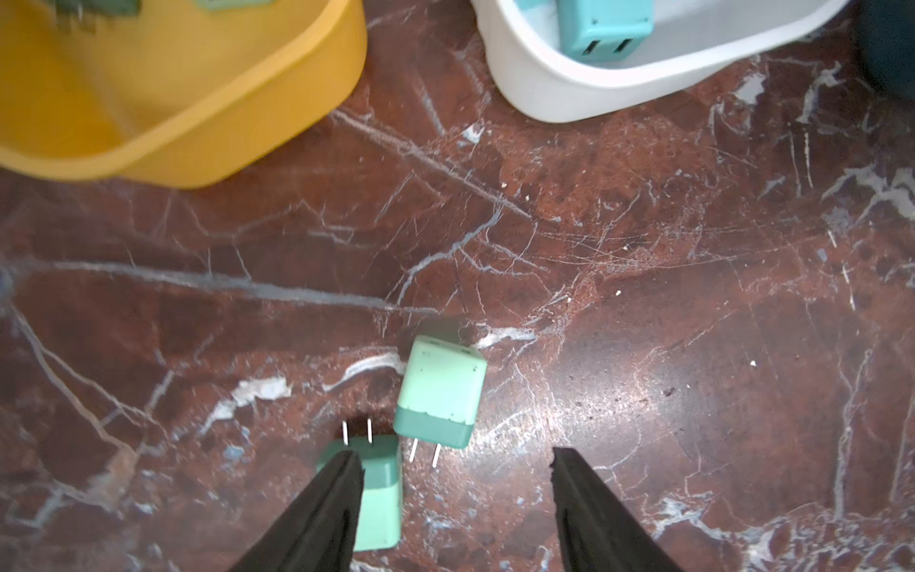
The width of the green plug at [446, 368] is 4.0 centimetres.
From the viewpoint of this photo, the green plug at [446, 368] is 16.2 centimetres away.
A straight line from the white bin at [706, 32] to the yellow bin at [160, 98] would be 30.6 centimetres long.
